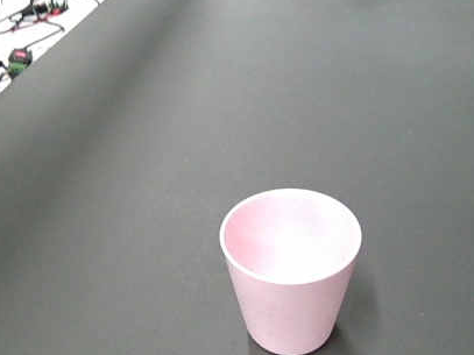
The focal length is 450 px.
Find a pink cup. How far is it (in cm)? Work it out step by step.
Position in the image: (291, 241)
Opposite edges: (256, 341), (306, 189)
Apparent span = √((306 − 256)² + (341 − 189)²) = 160 px
Physical span ≈ 9.8 cm
Distance = focal length × physical span ÷ apparent span = 450 × 9.8 ÷ 160 = 27.6 cm
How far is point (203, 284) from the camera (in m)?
0.335
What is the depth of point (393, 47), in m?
0.628
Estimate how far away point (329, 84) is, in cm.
56.1
